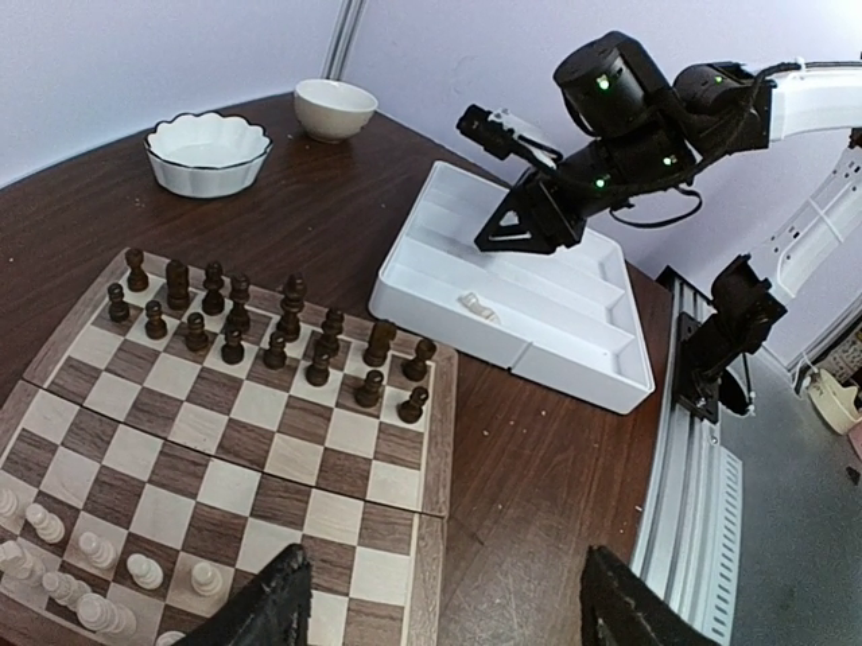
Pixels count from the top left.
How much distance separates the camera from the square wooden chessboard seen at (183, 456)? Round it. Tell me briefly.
Around 22 cm.
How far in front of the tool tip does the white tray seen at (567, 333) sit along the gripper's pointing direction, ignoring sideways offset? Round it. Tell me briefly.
36 cm from the fingertips.
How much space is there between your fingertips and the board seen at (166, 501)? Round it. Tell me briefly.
About 19 cm.
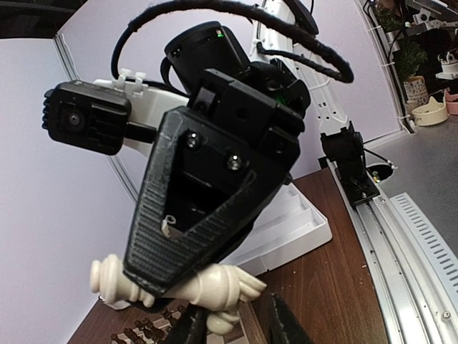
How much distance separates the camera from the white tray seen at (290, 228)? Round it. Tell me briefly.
Around 49 cm.
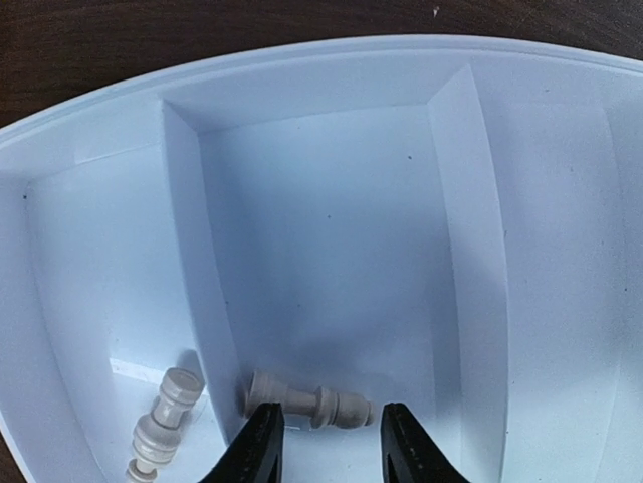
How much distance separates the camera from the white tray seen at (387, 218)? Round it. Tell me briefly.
Around 11 cm.
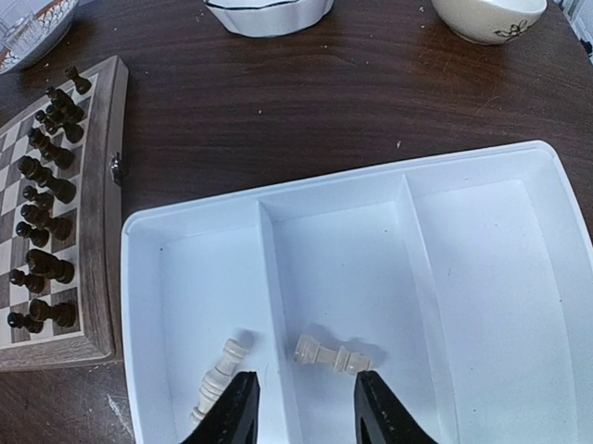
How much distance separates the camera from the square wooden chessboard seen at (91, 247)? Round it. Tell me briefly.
Around 18 cm.
